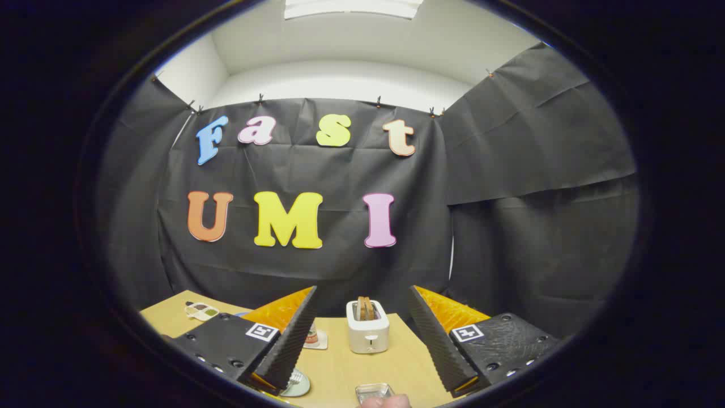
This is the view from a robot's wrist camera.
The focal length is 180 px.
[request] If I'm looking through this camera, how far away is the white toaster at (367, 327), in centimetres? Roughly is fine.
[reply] Looks like 40 cm.
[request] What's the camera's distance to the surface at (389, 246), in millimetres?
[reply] Close to 907 mm.
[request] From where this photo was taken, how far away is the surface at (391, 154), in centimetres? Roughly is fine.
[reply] About 103 cm from the camera.
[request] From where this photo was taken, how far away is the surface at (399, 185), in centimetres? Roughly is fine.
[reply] It's 96 cm away.
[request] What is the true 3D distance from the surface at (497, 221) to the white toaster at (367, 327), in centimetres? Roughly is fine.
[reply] I'd say 64 cm.
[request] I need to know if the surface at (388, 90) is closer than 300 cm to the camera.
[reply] yes
